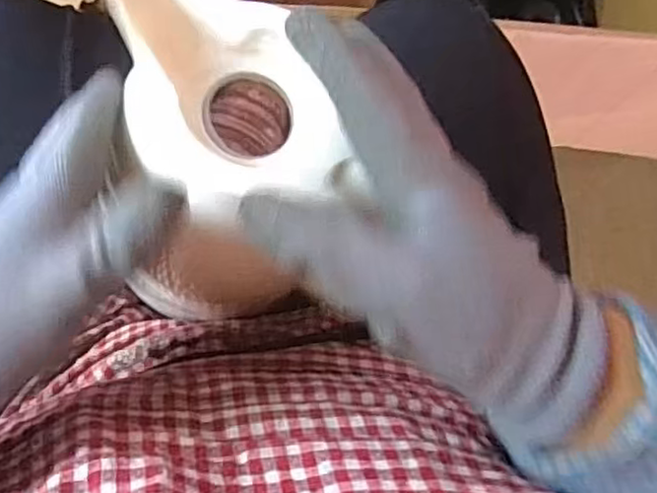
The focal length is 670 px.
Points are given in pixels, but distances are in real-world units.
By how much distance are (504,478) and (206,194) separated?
150mm

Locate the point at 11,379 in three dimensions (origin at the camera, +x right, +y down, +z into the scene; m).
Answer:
(-0.103, 0.042, 0.210)

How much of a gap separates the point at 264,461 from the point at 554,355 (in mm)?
109

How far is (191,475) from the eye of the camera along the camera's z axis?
0.789 ft

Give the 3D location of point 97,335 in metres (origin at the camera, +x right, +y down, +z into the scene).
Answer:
(-0.136, 0.051, 0.382)

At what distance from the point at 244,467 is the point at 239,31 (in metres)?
0.178

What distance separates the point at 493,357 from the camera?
0.223 m

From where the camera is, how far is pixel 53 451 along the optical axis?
0.252 m

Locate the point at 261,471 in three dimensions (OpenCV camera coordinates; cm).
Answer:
(-2.6, 8.1, 25.0)

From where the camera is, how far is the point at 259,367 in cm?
32.1

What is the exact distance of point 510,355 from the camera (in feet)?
0.738

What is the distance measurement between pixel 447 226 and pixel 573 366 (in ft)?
0.195

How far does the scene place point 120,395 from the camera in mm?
290

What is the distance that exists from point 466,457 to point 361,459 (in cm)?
4.0

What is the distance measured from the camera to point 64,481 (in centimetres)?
23.0

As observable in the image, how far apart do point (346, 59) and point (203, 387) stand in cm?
15.6

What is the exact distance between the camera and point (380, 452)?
0.827 ft

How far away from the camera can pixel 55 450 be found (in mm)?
252
